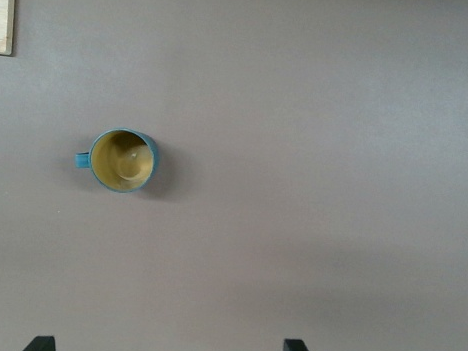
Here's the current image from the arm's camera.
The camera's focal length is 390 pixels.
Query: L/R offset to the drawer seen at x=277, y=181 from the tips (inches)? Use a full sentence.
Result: I can't spot any drawer.
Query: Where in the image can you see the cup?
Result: x=121, y=161
